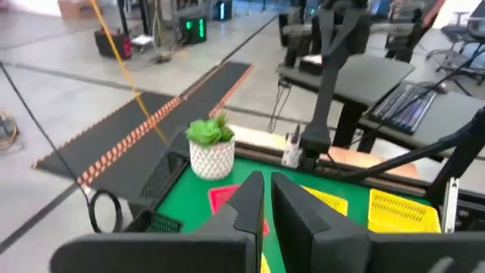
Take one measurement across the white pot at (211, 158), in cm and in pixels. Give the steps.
Physical span ≈ 12.9 cm
Edge pixels: (190, 161), (233, 158)
Apparent span = √((233 - 190)² + (161 - 158)²) = 43 px
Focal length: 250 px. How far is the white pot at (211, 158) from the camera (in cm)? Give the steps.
Depth = focal length × physical span / apparent span = 250 × 12.9 / 43 = 75.0 cm
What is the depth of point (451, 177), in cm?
65.9
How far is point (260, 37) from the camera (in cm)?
535.6
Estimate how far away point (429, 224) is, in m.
0.605
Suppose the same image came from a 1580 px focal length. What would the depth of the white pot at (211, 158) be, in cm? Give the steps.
Depth = focal length × physical span / apparent span = 1580 × 12.9 / 43 = 474.0 cm
